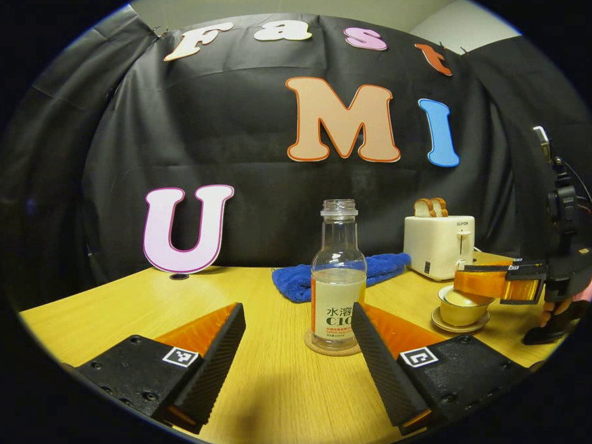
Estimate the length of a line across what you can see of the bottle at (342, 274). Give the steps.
Actual size ~ 5.3 cm
Opposite edges: (311, 274), (366, 274)
Size in pixels = 366 - 311 = 55 px
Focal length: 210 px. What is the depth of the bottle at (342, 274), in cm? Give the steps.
Distance from the camera = focal length * actual size / size in pixels = 210 * 5.3 / 55 = 20.2 cm
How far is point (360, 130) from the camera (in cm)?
56.7
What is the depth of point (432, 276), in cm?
37.4
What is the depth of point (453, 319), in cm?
17.5
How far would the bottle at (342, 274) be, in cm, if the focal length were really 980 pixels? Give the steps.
Distance from the camera = focal length * actual size / size in pixels = 980 * 5.3 / 55 = 94.4 cm
